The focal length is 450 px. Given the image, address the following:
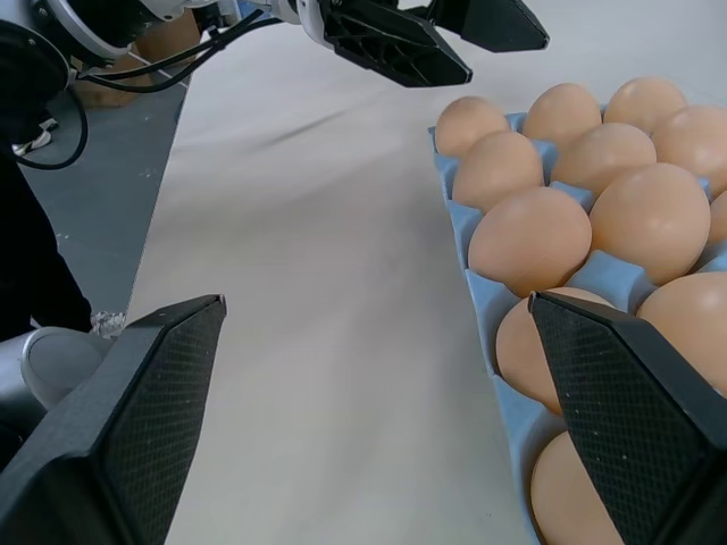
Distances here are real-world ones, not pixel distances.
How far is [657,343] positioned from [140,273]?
0.911 ft

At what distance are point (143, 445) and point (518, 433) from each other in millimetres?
95

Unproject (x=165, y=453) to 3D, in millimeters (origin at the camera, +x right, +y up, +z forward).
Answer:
(-29, -28, 68)

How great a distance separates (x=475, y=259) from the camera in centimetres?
16.7

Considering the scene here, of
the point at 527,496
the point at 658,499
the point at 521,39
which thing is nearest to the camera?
the point at 658,499

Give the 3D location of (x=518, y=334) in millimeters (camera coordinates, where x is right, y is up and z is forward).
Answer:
(49, -19, 135)

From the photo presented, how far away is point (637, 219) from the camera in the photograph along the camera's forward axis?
14.8cm

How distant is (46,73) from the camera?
254 mm

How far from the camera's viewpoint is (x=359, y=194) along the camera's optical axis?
0.946 feet

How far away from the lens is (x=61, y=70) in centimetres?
25.8

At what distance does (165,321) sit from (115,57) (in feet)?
0.877

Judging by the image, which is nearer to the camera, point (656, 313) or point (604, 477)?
point (604, 477)

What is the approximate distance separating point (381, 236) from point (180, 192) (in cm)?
17.4

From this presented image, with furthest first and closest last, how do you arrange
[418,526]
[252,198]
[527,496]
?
[252,198]
[418,526]
[527,496]

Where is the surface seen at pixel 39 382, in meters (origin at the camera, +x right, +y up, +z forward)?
(-0.234, -0.082, 0.327)

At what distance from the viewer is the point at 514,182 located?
18.6cm

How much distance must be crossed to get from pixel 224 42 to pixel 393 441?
282mm

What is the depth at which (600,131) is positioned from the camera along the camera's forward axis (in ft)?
0.609

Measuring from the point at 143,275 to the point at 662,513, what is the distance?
279mm

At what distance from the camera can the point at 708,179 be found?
174 millimetres

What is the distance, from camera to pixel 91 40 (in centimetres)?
25.5

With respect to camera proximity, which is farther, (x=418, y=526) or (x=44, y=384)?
(x=44, y=384)

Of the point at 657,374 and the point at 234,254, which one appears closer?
the point at 657,374
